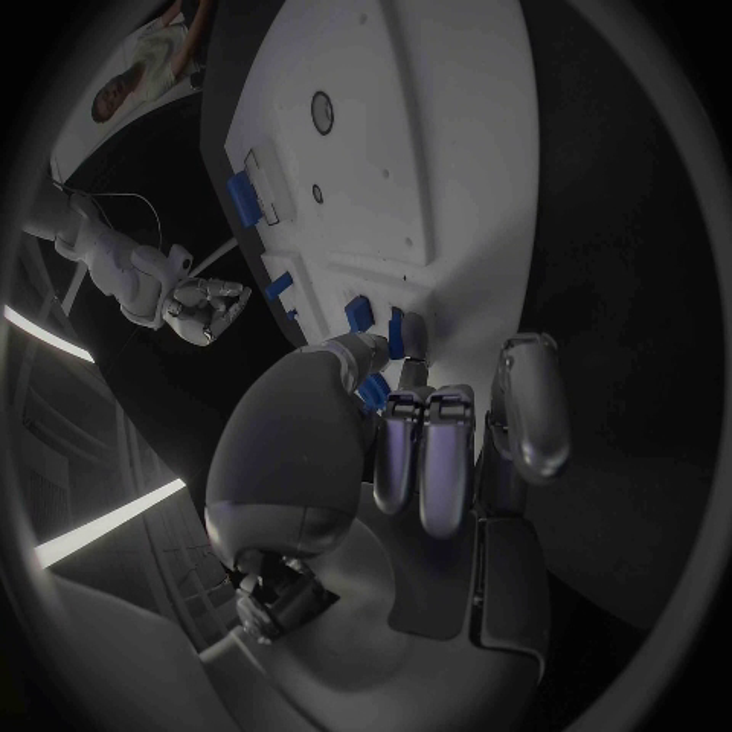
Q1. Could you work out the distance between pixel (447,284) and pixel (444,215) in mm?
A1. 32

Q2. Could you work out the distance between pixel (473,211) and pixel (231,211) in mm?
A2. 603

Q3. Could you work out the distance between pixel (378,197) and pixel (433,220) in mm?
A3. 31

